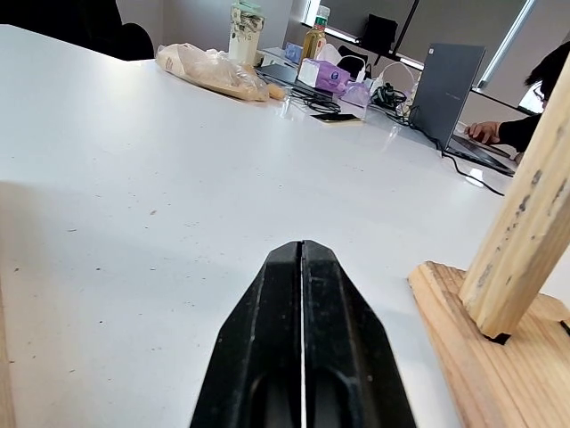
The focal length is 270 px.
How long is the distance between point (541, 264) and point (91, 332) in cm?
22.3

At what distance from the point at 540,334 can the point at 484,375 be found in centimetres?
8.3

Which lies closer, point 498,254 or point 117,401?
point 117,401

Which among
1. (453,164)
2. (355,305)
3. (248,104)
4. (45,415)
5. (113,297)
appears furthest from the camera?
(453,164)

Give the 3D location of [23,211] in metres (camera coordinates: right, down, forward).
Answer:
(-0.160, -0.012, 0.159)

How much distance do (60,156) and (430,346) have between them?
304 millimetres

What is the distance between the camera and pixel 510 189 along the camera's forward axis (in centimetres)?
15.7

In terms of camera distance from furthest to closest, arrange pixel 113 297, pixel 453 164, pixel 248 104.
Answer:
1. pixel 453 164
2. pixel 248 104
3. pixel 113 297

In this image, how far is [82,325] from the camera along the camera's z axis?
121 millimetres

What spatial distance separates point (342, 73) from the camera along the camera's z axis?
789mm

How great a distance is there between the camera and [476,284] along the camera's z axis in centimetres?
17.5

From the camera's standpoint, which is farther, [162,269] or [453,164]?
[453,164]

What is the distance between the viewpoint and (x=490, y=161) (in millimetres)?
810

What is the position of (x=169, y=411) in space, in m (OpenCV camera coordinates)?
(-0.049, 0.071, 0.107)

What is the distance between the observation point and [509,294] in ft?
0.499

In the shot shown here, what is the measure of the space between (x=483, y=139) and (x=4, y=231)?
4.706 ft

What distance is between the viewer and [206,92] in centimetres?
48.2

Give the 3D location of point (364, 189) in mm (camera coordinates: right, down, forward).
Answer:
(95, -56, 359)

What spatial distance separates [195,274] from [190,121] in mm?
263

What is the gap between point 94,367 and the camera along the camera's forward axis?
0.110 metres

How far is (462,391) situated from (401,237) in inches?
6.31

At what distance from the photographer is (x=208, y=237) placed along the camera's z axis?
0.192 meters

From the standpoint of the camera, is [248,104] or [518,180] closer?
[518,180]
